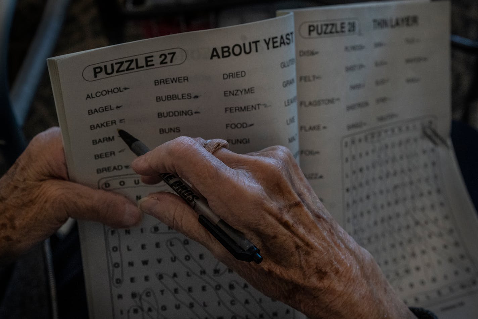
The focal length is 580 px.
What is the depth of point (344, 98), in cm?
56.3
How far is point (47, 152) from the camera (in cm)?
47.3
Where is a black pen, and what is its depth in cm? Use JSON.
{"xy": [202, 209], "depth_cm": 40.8}
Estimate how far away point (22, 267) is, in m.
0.594
